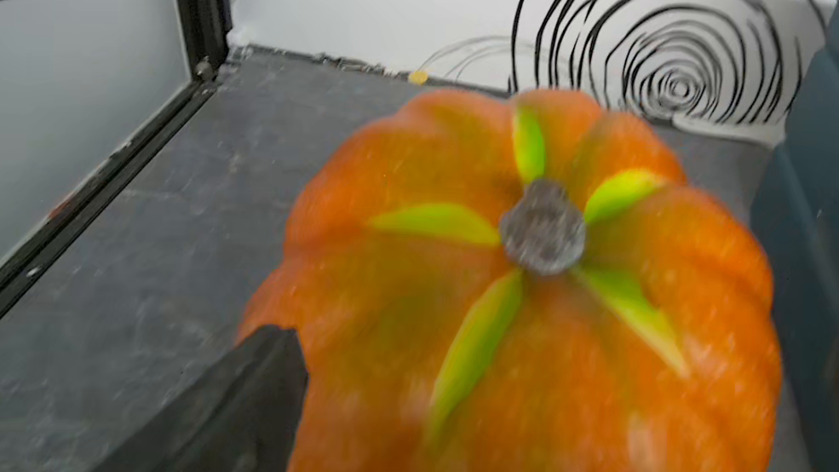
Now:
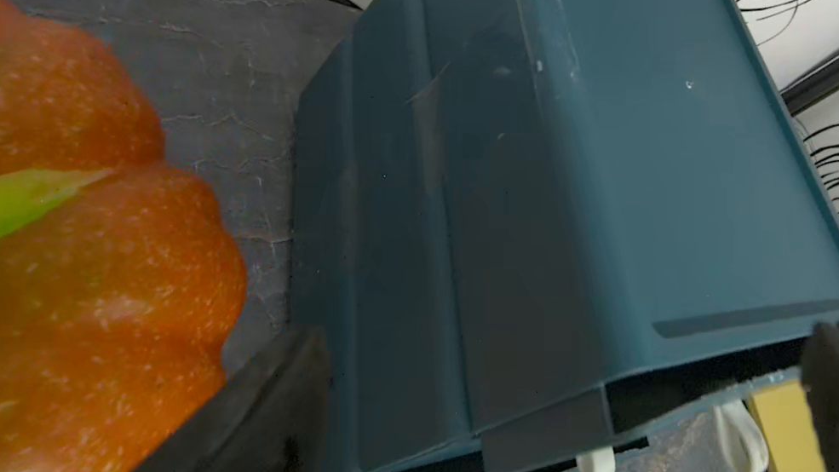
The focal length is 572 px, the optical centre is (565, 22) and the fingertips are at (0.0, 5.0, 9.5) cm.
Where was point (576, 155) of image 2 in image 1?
out of view
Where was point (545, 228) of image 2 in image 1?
out of view
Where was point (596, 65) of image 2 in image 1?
out of view
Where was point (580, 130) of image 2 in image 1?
out of view
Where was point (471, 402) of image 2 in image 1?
out of view
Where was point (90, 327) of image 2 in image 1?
[696, 252]
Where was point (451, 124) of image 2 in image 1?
out of view
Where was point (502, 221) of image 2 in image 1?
out of view
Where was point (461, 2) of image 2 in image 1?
out of view
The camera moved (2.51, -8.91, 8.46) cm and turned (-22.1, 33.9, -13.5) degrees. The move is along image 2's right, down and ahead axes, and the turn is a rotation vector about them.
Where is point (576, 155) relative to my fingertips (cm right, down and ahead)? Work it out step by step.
Same point in image 1: out of view, so can't triangulate
Depth by eye ≈ 17.6 cm
Right of the camera ≈ 0.3 cm
Down from the camera ≈ 3.8 cm
Offset = (right, down, depth) - fingertips = (0.3, 3.8, 17.6) - (0.0, 5.0, 9.5) = (0.3, -1.2, 8.1) cm
If I closed now, would that point be between the fingertips? no
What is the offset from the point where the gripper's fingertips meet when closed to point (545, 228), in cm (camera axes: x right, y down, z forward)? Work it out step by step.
Same point in image 1: out of view, so can't triangulate
Depth by eye ≈ 17.3 cm
Right of the camera ≈ -0.6 cm
Down from the camera ≈ 5.8 cm
Offset = (right, down, depth) - fingertips = (-0.6, 5.8, 17.3) - (0.0, 5.0, 9.5) = (-0.6, 0.8, 7.8) cm
If I closed now, would that point be between the fingertips? no
